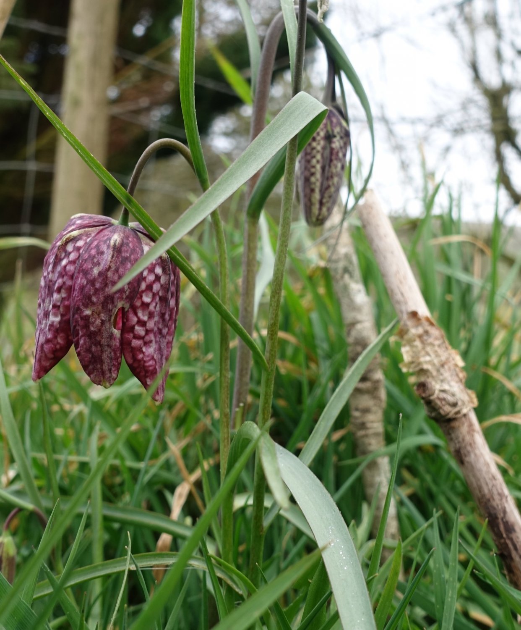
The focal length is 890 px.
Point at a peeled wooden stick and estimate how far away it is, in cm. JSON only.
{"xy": [372, 377], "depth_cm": 29.1}
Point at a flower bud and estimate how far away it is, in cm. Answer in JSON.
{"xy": [323, 167], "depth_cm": 26.8}
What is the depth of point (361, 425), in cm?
29.4
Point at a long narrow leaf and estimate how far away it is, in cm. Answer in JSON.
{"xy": [237, 173], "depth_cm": 17.7}
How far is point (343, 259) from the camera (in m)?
0.312
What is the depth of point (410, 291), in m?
0.256
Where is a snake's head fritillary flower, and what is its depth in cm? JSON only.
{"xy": [104, 308], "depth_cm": 19.5}
